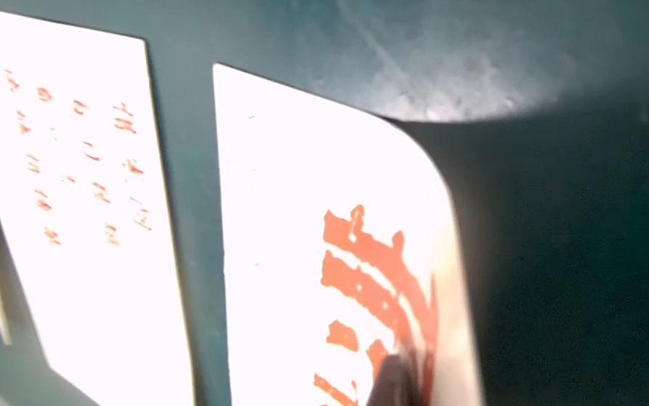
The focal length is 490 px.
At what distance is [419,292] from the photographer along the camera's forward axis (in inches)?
3.46

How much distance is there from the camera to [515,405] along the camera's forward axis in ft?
0.304

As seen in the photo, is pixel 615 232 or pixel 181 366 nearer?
pixel 615 232

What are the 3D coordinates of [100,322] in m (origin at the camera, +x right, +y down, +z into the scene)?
(-0.073, 0.035, 0.189)

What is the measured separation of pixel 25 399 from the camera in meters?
0.274

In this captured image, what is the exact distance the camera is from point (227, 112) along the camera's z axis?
11.0 cm

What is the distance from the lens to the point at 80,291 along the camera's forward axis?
19.0 cm

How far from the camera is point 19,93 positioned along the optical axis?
6.45 inches

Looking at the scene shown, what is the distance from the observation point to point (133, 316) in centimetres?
17.2

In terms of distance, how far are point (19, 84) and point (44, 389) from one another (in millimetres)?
141

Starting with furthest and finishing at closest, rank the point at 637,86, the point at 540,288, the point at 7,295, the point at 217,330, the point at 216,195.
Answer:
the point at 7,295 > the point at 217,330 > the point at 216,195 > the point at 540,288 > the point at 637,86

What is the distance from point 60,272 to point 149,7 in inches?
4.49

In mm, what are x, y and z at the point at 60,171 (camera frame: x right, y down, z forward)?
(-79, -11, 167)

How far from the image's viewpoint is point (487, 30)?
0.222ft

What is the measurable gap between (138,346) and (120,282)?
0.071 feet

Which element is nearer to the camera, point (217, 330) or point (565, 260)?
point (565, 260)

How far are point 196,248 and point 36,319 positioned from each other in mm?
121

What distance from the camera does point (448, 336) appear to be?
0.270 ft

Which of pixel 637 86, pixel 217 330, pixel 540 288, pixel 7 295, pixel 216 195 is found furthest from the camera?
pixel 7 295

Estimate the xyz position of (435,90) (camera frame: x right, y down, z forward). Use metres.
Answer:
(0.019, -0.017, 0.077)

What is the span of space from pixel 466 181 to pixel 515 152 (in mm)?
10

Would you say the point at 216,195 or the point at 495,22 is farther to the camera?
the point at 216,195
